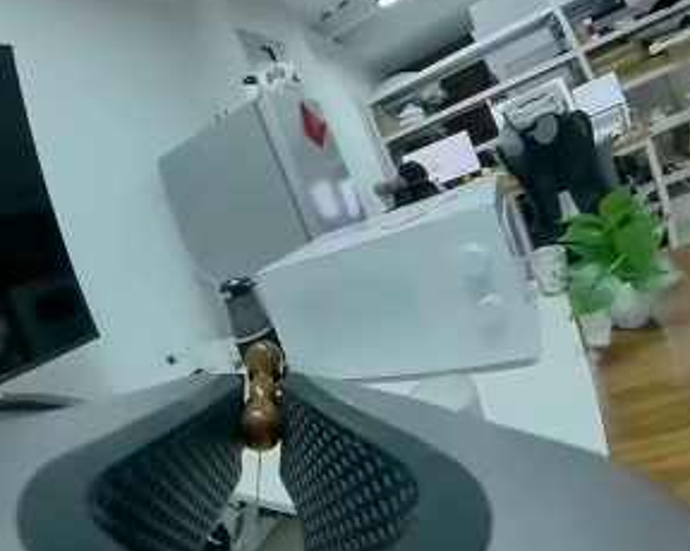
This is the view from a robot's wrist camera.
Operator: Check: the spot at (111,324) nearer than 150cm to camera?
Robot: Yes
Operator: Quick one: depth of the spot at (580,415) in cm? Digits only.
Robot: 41.3
Operator: Pick the farther one: the spot at (168,533) or the spot at (154,132).
Robot: spot at (154,132)
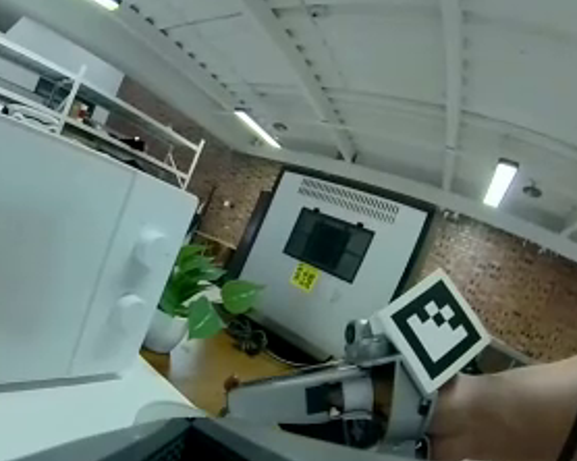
Operator: Check: the spot at (185,86) nearer than 900cm to camera?
Robot: Yes
Operator: Quick one: depth of the spot at (426,443) in cm? Digits only.
Robot: 21.5
Operator: Pick the farther one: the spot at (237,231) or the spot at (355,61).
Robot: spot at (237,231)
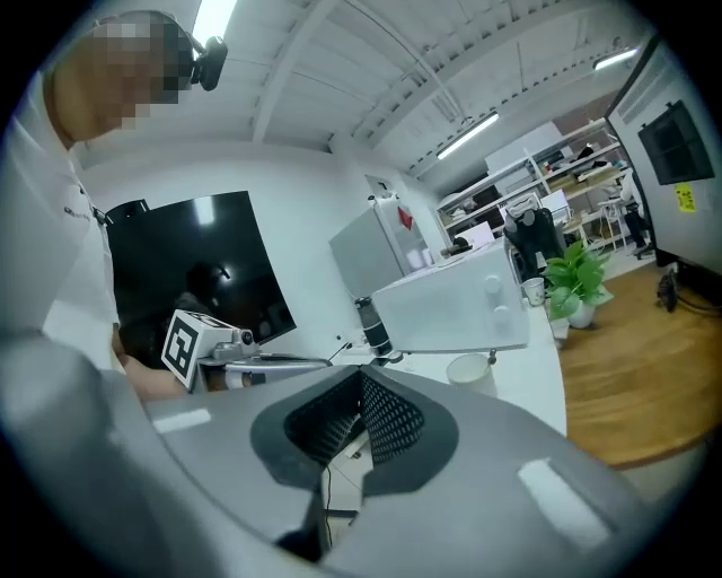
Operator: Check: the spot at (262,193) nearer than 85cm to camera?
Robot: No
Operator: Quick one: depth of the spot at (304,247) in cm? Digits only.
Robot: 125.0
Operator: Pick the farther one: the spot at (469,145) or the spot at (381,178).
Robot: spot at (469,145)
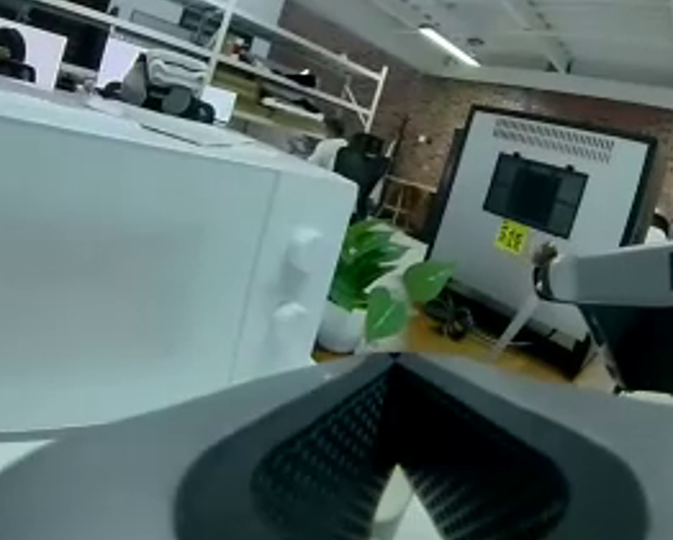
Operator: Check: the spot at (55,405) nearer than 46cm to camera?
Robot: Yes
Operator: Quick one: depth of the spot at (368,153) in cm? Digits only.
Robot: 281.0
Operator: Pick the farther one: the spot at (440,91) or the spot at (630,81).
Robot: spot at (440,91)
